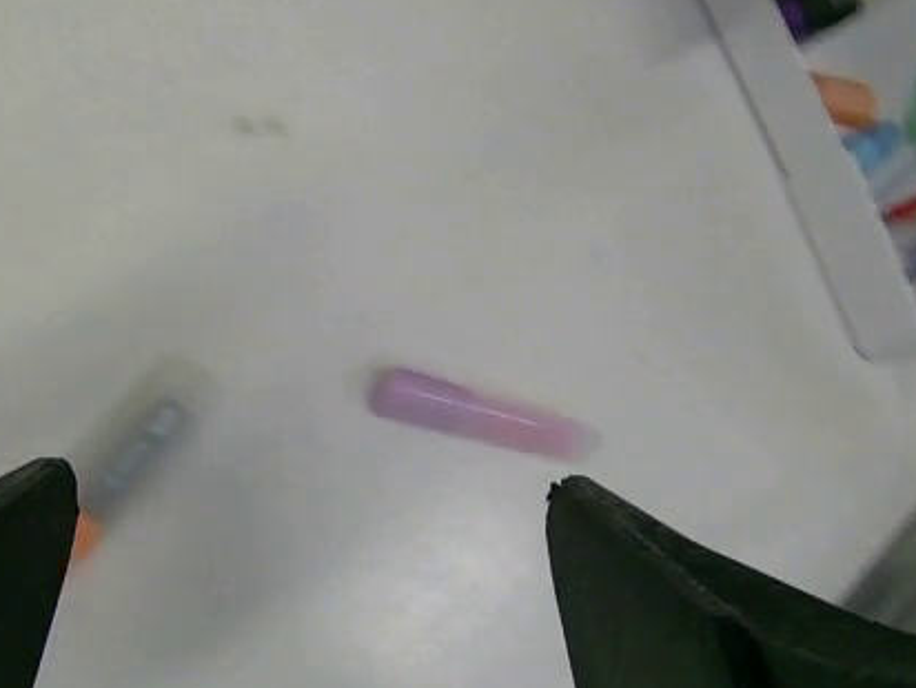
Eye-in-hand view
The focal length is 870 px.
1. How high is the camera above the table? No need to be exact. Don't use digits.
three hundred thirty-nine millimetres
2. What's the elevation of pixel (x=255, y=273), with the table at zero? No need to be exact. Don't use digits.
zero millimetres
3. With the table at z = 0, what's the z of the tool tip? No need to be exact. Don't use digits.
two hundred one millimetres
